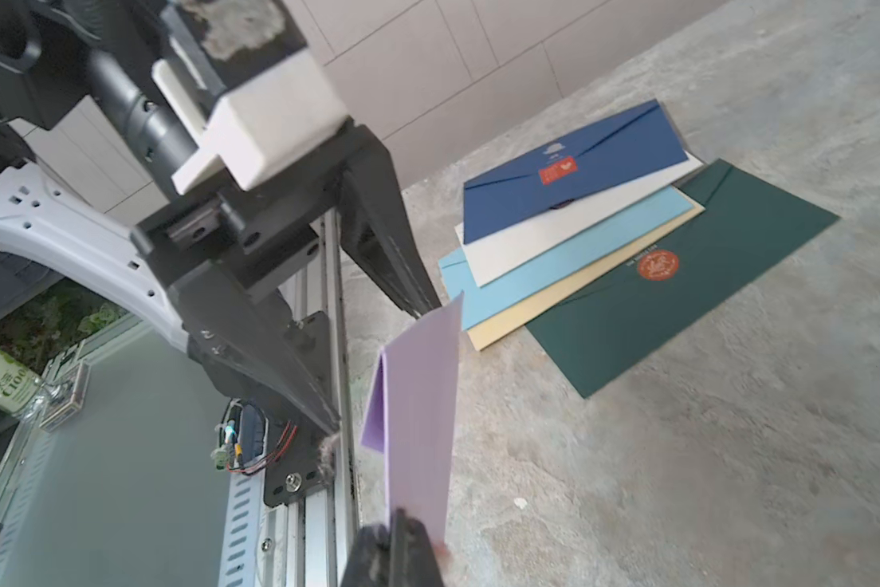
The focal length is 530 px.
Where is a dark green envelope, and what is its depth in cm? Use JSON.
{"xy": [629, 312], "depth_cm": 43.2}
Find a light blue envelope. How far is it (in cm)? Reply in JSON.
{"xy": [491, 298], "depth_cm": 51.7}
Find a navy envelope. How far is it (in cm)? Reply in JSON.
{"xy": [629, 145], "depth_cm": 54.3}
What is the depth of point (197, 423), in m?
0.620
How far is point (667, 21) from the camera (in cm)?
70.4
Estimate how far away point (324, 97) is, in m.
0.163
